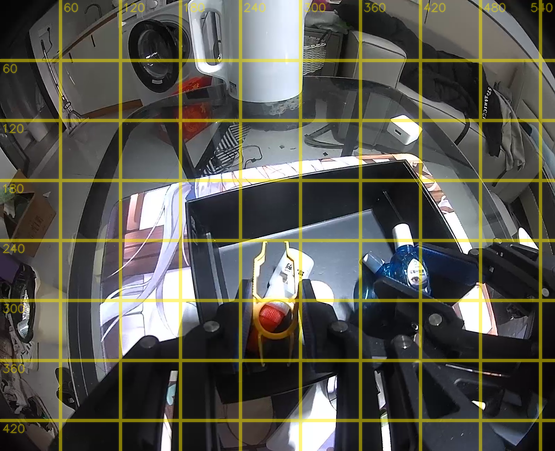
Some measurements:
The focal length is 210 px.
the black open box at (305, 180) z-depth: 14.3 centimeters
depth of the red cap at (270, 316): 14.4 centimeters
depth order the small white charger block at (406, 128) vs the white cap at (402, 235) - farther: the small white charger block
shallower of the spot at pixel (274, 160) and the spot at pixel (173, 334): the spot at pixel (173, 334)
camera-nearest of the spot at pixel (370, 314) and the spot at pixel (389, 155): the spot at pixel (370, 314)
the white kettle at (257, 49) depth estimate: 24.1 centimeters
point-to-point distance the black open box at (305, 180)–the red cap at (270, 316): 9.8 centimeters
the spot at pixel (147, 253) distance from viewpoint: 18.5 centimeters
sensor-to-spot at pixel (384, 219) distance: 19.4 centimeters
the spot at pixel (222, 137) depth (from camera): 27.8 centimeters
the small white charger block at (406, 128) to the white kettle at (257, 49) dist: 26.9 centimeters
